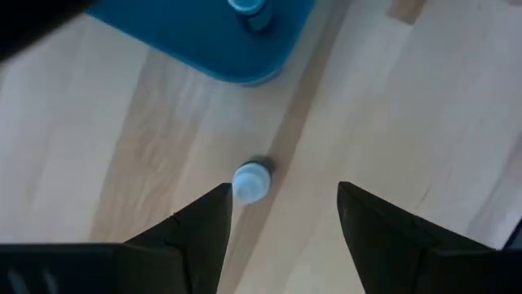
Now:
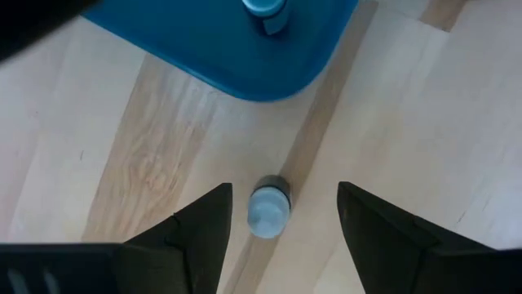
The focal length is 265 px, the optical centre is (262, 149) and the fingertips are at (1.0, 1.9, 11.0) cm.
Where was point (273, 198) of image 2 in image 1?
[258, 172]
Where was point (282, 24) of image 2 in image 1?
[266, 22]
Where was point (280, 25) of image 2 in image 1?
[265, 23]
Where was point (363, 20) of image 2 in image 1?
[337, 17]
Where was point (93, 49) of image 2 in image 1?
[101, 46]
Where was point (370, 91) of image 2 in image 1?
[345, 80]
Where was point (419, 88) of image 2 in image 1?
[388, 76]
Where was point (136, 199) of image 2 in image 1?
[142, 180]
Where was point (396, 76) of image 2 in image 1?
[368, 66]
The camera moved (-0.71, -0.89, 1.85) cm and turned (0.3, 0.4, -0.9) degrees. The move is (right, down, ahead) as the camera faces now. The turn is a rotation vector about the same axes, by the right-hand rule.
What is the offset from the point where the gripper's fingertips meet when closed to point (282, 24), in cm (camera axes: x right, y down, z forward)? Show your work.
In image 1: (266, 22)
Lens distortion: small
With the camera's turn undone = (266, 22) rotated by (-0.3, -0.4, 0.9) degrees = (266, 24)
Shift in x = 266 - 282 = -16 px
Pixels from centre = 266 - 262 = 4 px
Depth = (focal length * move right - pixels from centre * move ahead) / shift = (265 * (-0.71) - 4 * 1.85) / (-16) = (-188.15 - 7.4) / (-16) = -195.55 / (-16) = 12.2 cm
Right of the camera = (x - centre x) * depth / focal length = (282 - 262) * 12.2 / 265 = 0.9 cm
Down from the camera = (y - centre y) * depth / focal length = (24 - 149) * 12.2 / 265 = -5.8 cm
From the fingertips = (right, down, depth) - fingertips = (0.9, -5.8, 12.2) - (1.0, 1.9, 11.0) = (-0.1, -7.7, 1.2) cm
Between the fingers? no
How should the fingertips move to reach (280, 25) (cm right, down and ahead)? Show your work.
In image 1: (265, 23)
Lens distortion: small
With the camera's turn undone = (265, 23) rotated by (-0.3, -0.4, 0.9) degrees = (265, 25)
Shift in x = 265 - 280 = -15 px
Pixels from centre = 265 - 262 = 3 px
Depth = (focal length * move right - pixels from centre * move ahead) / shift = (265 * (-0.71) - 3 * 1.85) / (-15) = (-188.15 - 5.55) / (-15) = -193.7 / (-15) = 12.9 cm
Right of the camera = (x - centre x) * depth / focal length = (280 - 262) * 12.9 / 265 = 0.9 cm
Down from the camera = (y - centre y) * depth / focal length = (25 - 149) * 12.9 / 265 = -6.0 cm
From the fingertips = (right, down, depth) - fingertips = (0.9, -6.0, 12.9) - (1.0, 1.9, 11.0) = (-0.1, -7.9, 1.9) cm
Between the fingers? no
